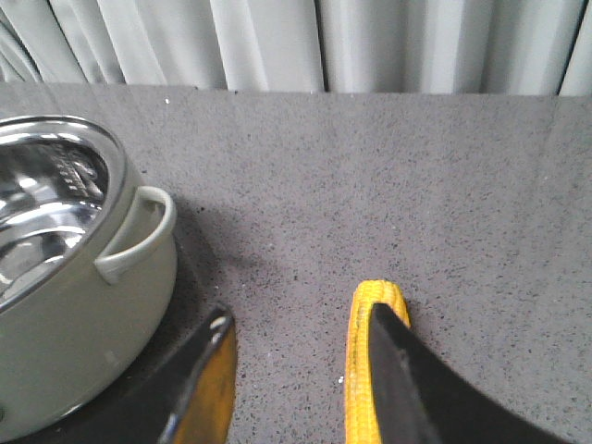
<question>Could you tell me how far to the left or right the corn seen at (363, 430) is from the fingers?</question>
<answer>1.5 in right.</answer>
<question>Could you tell me how far to the left or right the pot seen at (89, 254) is from the fingers?</question>
<answer>5.0 in left.</answer>
<question>how far forward along the gripper's axis is the corn seen at (363, 430) relative to the finger tips</question>
<answer>Approximately 4.2 in.</answer>
<question>Is the corn seen at (363, 430) higher or lower than the gripper's aim point in the wrist camera, and by what distance?</question>
<answer>5.6 in down.</answer>
